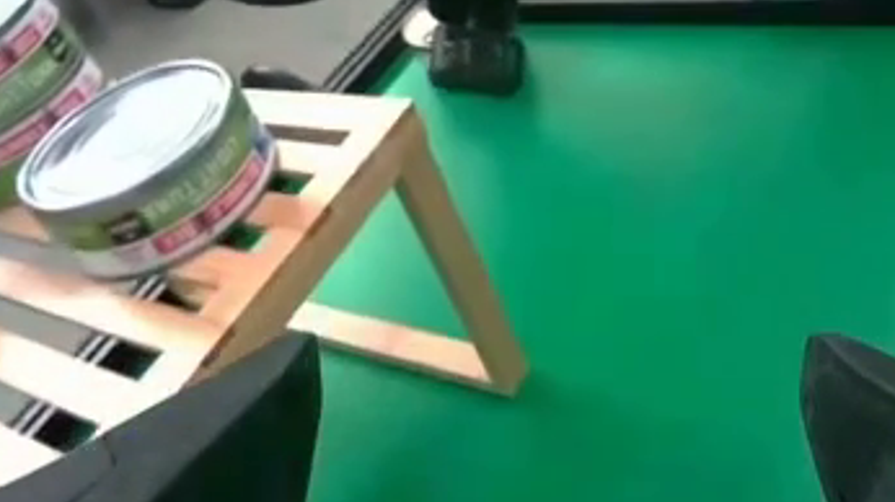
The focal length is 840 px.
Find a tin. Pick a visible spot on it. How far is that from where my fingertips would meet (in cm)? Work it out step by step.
Where the fingertips would meet: at (572, 376), depth ≈ 11.0 cm
Tin: at (146, 172), depth ≈ 27.0 cm
Forward = object depth - fingertip depth = 27.0 - 11.0 = 16.0 cm
Right of the fingertips ≈ -12.3 cm
Down from the fingertips ≈ -3.8 cm
Distance = √(forward² + right² + down²) = √(16.0² + (-12.3)² + (-3.8)²) = 20.5 cm
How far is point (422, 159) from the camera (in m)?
0.329
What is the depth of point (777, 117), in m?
0.503
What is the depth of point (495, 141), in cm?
57.4
